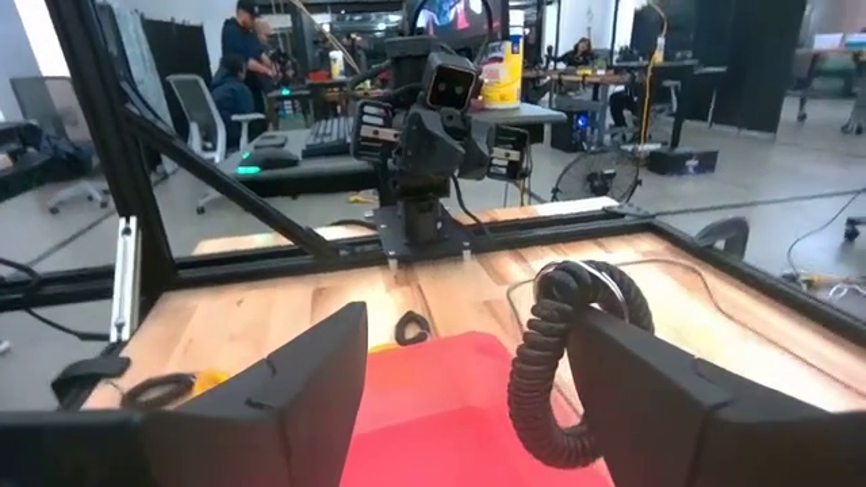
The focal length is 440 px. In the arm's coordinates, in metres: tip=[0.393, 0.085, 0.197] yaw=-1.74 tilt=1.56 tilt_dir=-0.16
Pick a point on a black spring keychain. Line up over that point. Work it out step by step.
Black spring keychain: pixel (554, 355)
Spot straight below the gripper: below the image
Error right in the image ≈ 0.019 m
Error up in the image ≈ -0.005 m (as if seen from straight overhead; perspective puts the point's pixel above the landing spot)
Image right, in the arm's axes = (cos(yaw), sin(yaw)) = (cos(-1.74), sin(-1.74)) = (-0.168, -0.986)
Image up, in the arm's axes = (-sin(yaw), cos(yaw)) = (0.986, -0.168)
Move = error right × image right + error up × image up = 0.019 × (-0.168, -0.986) + (-0.005) × (0.986, -0.168) = (-0.008, -0.018) m
New position = tip + move = (0.393, 0.085) + (-0.008, -0.018) = (0.385, 0.067) m
Distance to move = √((-0.008)² + (-0.018)²) = 0.01970 m
Lined up to begin with (within 0.02 m)? 0.01970 < 0.02, so yes
